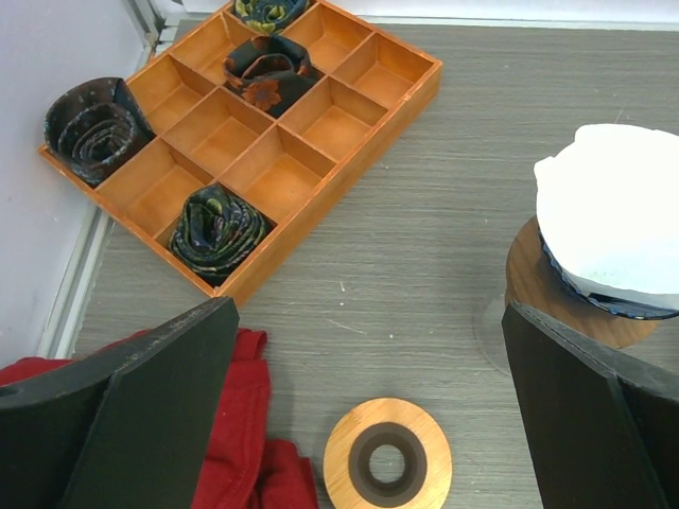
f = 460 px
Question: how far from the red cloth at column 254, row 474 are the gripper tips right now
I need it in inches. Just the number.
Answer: 9.7

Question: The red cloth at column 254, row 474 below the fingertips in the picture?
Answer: yes

